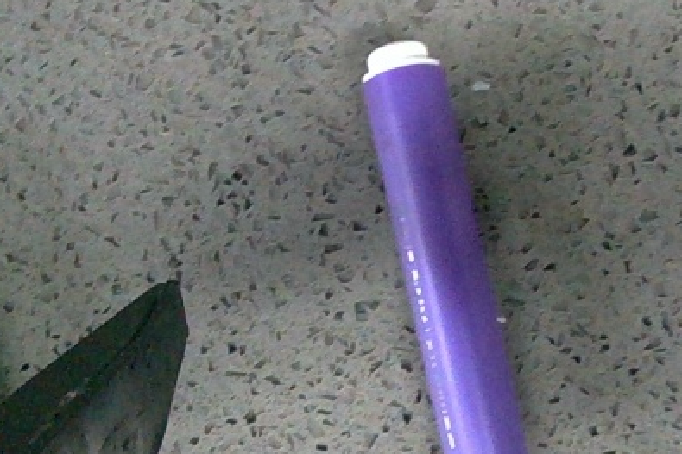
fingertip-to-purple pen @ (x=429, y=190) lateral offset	0.2 centimetres left
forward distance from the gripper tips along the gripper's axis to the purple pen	3.0 centimetres
